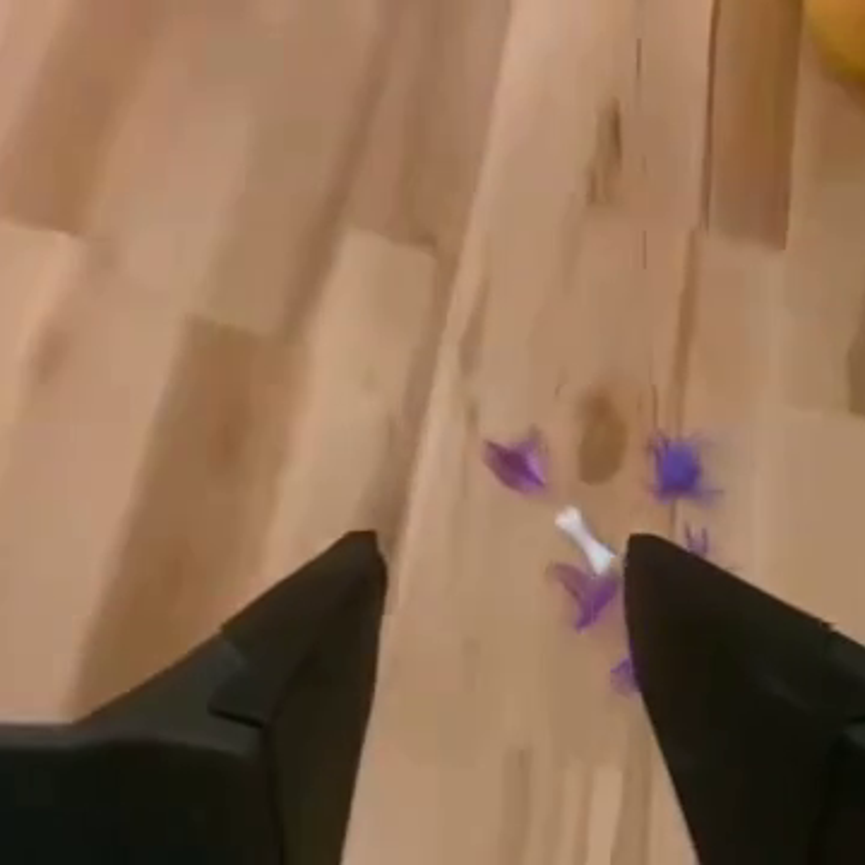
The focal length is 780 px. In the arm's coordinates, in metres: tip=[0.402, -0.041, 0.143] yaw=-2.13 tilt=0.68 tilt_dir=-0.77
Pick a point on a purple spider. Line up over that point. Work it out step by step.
Purple spider: pixel (515, 460)
Spot straight below the gripper: (396, 640)
Error right in the picture ≈ 0.041 m
Error up in the picture ≈ 0.062 m
Picture right, in the arm's axes = (cos(yaw), sin(yaw)) = (cos(-2.13), sin(-2.13)) = (-0.531, -0.848)
Picture up, in the arm's axes = (-sin(yaw), cos(yaw)) = (0.848, -0.531)
Move = error right × picture right + error up × picture up = 0.041 × (-0.531, -0.848) + 0.062 × (0.848, -0.531) = (0.031, -0.068) m
New position = tip + move = (0.402, -0.041) + (0.031, -0.068) = (0.433, -0.109) m
Distance to move = √(0.031² + (-0.068)²) = 0.075 m
Already lined up (within 0.02 m)? 0.075 ≥ 0.02, so no
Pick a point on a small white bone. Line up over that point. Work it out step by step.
Small white bone: pixel (599, 556)
Spot straight below the gripper: (396, 640)
Error right in the picture ≈ 0.071 m
Error up in the picture ≈ 0.029 m
Picture right, in the arm's axes = (cos(yaw), sin(yaw)) = (cos(-2.13), sin(-2.13)) = (-0.531, -0.848)
Picture up, in the arm's axes = (-sin(yaw), cos(yaw)) = (0.848, -0.531)
Move = error right × picture right + error up × picture up = 0.071 × (-0.531, -0.848) + 0.029 × (0.848, -0.531) = (-0.013, -0.076) m
New position = tip + move = (0.402, -0.041) + (-0.013, -0.076) = (0.389, -0.117) m
Distance to move = √((-0.013)² + (-0.076)²) = 0.077 m
Already lined up (within 0.02 m)? 0.077 ≥ 0.02, so no
